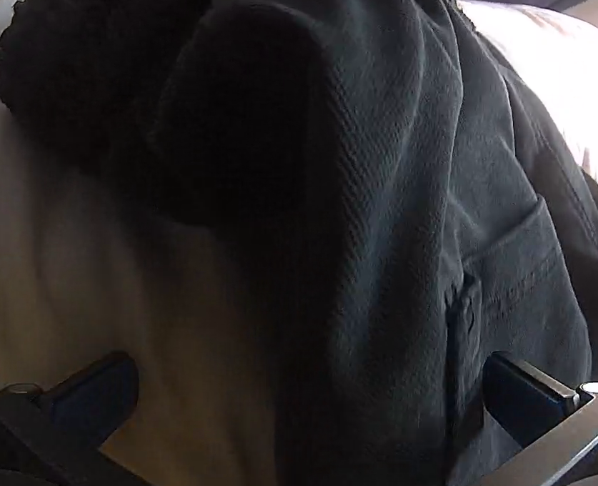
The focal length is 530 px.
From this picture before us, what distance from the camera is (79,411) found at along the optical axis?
0.106m

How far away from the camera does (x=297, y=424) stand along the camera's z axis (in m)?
0.101

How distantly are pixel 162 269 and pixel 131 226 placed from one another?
1.7cm

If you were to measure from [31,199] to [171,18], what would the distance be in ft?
0.258

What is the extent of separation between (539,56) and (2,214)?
449 millimetres

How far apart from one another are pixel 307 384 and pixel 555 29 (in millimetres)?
536

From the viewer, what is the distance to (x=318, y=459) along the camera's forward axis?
10.1 centimetres

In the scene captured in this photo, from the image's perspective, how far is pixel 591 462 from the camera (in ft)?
0.241

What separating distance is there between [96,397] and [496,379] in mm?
96

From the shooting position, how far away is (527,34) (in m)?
0.434

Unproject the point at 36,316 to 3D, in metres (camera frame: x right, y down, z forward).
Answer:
(-0.078, 0.022, 0.142)

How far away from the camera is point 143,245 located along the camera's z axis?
0.549 ft

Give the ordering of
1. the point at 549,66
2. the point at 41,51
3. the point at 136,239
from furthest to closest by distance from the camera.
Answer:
the point at 549,66 → the point at 136,239 → the point at 41,51

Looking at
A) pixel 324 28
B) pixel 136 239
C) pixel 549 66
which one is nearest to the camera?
pixel 324 28

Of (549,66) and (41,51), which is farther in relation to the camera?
(549,66)

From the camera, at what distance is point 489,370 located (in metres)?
0.125

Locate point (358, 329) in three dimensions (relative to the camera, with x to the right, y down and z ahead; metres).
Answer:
(0.011, 0.016, 0.097)

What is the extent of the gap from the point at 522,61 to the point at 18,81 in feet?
1.296

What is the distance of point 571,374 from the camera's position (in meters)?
0.235

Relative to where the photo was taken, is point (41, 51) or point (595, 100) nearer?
point (41, 51)

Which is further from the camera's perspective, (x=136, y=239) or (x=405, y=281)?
(x=136, y=239)

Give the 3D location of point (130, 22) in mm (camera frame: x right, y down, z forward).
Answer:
(-39, -50, 110)

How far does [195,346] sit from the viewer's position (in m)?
0.166
